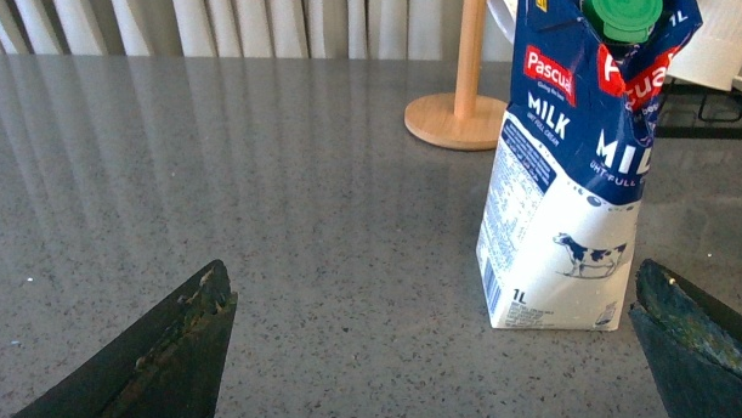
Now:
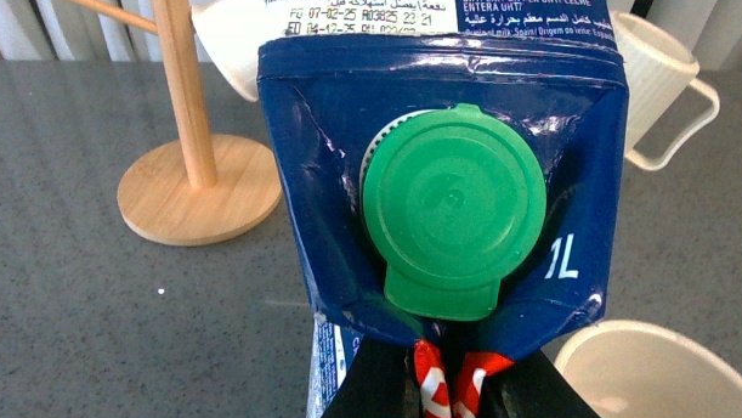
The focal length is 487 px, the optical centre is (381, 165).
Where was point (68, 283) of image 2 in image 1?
[396, 162]
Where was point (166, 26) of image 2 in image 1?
out of view
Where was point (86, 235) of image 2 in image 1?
[393, 141]
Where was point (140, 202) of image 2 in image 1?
[425, 122]
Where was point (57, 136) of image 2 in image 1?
[339, 95]
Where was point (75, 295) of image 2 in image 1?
[405, 168]
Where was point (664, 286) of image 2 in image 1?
out of view
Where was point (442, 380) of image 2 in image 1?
on the gripper
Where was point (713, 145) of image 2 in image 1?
out of view
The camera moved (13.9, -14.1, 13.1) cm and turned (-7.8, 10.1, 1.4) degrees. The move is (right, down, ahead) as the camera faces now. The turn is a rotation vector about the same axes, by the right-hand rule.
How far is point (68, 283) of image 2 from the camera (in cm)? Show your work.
Same point in image 1: (396, 162)
Lens distortion: small
Without the rotation = (396, 162) rotated by (7.8, -10.1, -1.4) degrees = (308, 95)
Disparity in x = 308 - 68 = 240 px
Pixels from centre = 308 - 381 = -73 px
Depth = (focal length * move right - pixels from centre * move ahead) / disparity = (487 * 13.9 - (-73) * 13.1) / 240 = (6769.3 - (-956.3)) / 240 = 7725.6 / 240 = 32.2 cm
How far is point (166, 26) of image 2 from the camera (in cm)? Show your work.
Same point in image 1: out of view, so can't triangulate
Depth by eye: about 29.9 cm
